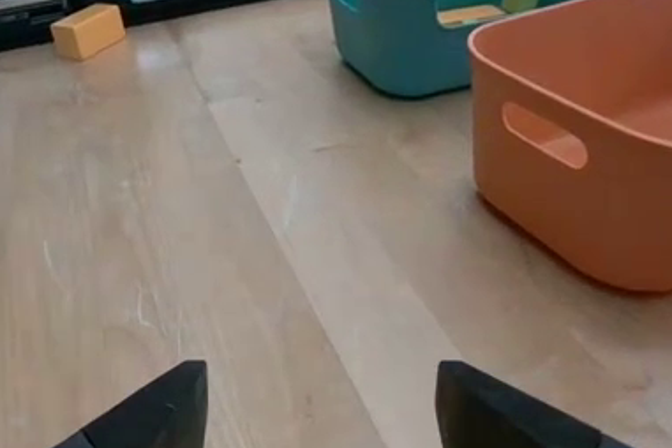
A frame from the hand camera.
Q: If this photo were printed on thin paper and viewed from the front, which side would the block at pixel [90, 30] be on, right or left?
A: Left
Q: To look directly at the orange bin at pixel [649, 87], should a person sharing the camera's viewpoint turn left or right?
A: Right
